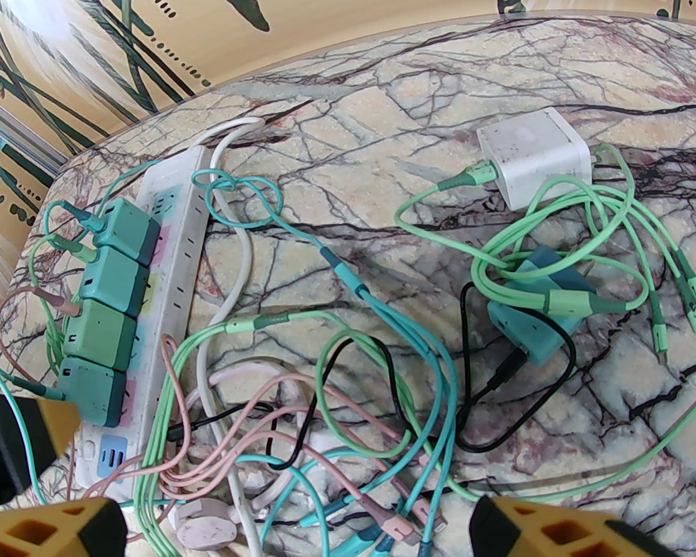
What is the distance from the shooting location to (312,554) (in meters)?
0.192

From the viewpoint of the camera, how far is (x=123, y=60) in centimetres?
43.9

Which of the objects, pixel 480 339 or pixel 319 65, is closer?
pixel 480 339

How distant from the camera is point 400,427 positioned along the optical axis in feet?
0.688

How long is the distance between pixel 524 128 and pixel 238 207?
9.00 inches

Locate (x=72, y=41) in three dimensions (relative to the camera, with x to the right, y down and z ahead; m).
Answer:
(-0.358, -0.328, 0.396)

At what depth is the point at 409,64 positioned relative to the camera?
332 mm

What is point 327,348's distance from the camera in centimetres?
23.1

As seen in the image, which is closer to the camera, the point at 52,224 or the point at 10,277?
the point at 52,224

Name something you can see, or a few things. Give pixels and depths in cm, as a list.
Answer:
- power strip [182,229]: 30.6 cm

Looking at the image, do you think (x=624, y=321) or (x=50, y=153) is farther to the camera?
(x=50, y=153)

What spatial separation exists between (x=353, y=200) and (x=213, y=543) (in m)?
0.239

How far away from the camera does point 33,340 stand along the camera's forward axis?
39.8 centimetres

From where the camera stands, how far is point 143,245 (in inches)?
11.50

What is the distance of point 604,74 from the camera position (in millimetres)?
249

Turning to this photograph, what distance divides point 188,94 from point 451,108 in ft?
1.259

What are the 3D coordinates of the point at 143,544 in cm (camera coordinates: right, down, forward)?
(-14.3, 19.5, 22.9)

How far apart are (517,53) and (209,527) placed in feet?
1.349
